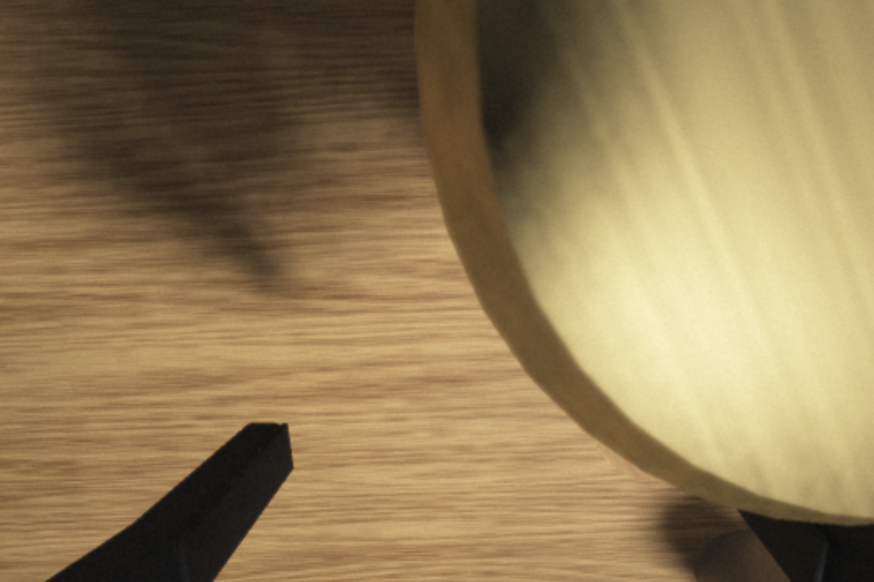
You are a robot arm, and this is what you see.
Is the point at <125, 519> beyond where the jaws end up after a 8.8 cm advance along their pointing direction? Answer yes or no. No.
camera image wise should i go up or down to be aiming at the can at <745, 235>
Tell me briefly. In the picture, up.
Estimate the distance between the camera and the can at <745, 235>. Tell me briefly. About 2.7 cm.
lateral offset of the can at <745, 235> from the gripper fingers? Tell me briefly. Roughly 1.5 cm right for the can at <745, 235>.
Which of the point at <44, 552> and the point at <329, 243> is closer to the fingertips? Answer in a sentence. Closer one's the point at <329, 243>.
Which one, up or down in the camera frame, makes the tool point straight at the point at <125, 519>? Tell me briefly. Down, in the image.
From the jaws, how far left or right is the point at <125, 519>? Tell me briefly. Looks like 13.7 cm left.
